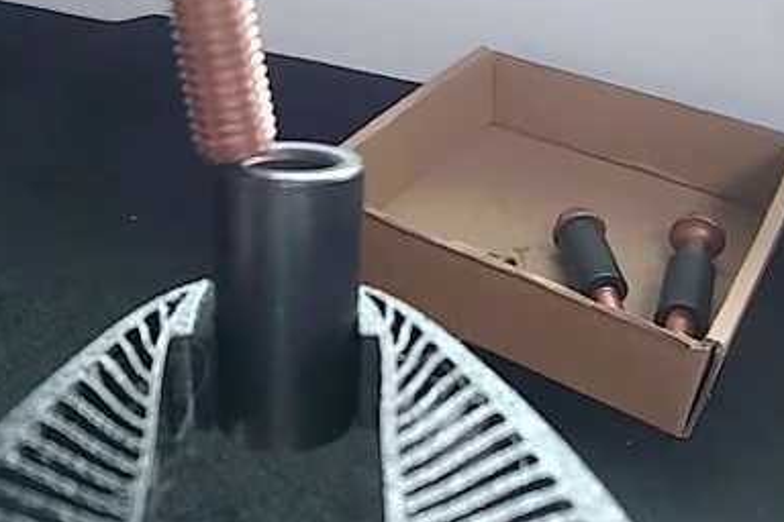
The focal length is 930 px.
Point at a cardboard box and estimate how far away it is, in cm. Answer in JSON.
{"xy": [505, 143], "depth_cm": 45.0}
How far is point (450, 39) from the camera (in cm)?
49.1
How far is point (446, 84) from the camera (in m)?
0.429
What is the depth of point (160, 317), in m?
0.118
